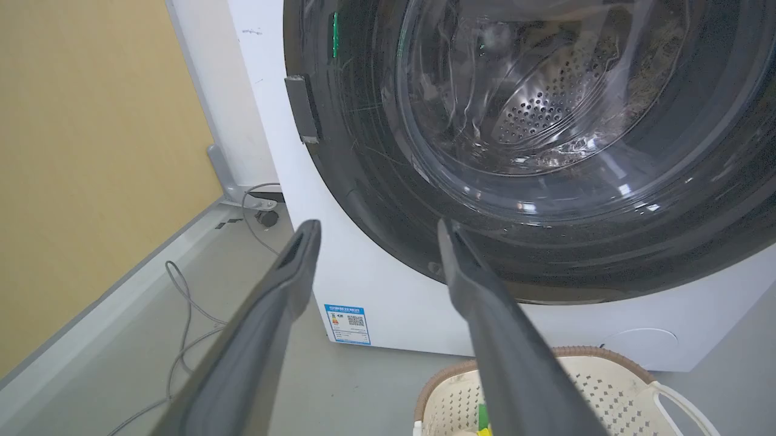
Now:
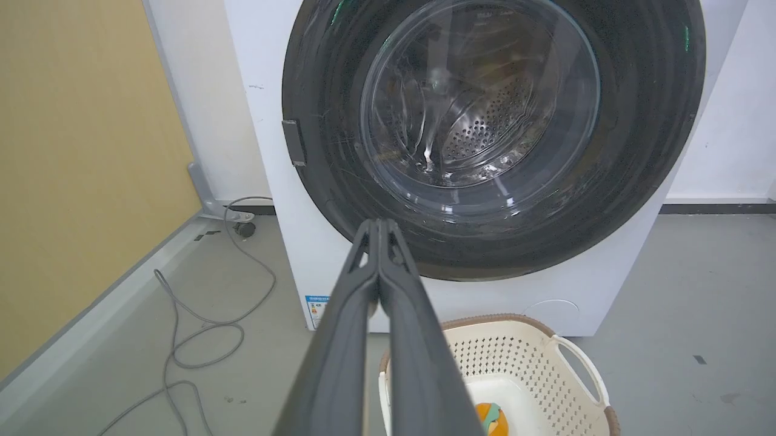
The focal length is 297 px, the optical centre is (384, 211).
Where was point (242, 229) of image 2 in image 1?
[264, 217]
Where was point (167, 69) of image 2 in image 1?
[181, 42]
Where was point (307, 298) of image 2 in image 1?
[326, 307]
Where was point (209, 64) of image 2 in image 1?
[225, 35]
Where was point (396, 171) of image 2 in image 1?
[441, 153]
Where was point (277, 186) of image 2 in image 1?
[284, 169]
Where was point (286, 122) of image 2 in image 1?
[290, 79]
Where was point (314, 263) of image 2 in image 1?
[334, 268]
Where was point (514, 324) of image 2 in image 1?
[594, 361]
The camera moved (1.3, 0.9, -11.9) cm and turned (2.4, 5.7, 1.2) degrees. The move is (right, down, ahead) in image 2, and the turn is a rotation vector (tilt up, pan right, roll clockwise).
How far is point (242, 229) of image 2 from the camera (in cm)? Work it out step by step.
In image 1: (264, 217)
Lens distortion: small
Corrected for the turn = (264, 217) rotated by (-2.4, -5.7, -1.2) degrees = (228, 233)
Disparity in x = 228 - 242 = -14 px
Pixels from centre = 228 - 384 = -156 px
Depth = (focal length * move right - pixels from centre * move ahead) / disparity = (297 * 1.3 - (-156) * (-11.9)) / (-14) = (386.1 - 1856.4) / (-14) = -1470.3 / (-14) = 105.0 cm
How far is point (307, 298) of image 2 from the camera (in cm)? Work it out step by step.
In image 1: (326, 307)
Lens distortion: small
Corrected for the turn = (326, 307) rotated by (-2.4, -5.7, -1.2) degrees = (296, 325)
Disparity in y = 325 - 298 = 27 px
Pixels from centre = 325 - 211 = 114 px
Depth = (focal length * move down - pixels from centre * move ahead) / disparity = (297 * 0.9 - 114 * (-11.9)) / 27 = (267.3 - (-1356.6)) / 27 = 1623.9 / 27 = 60.1 cm
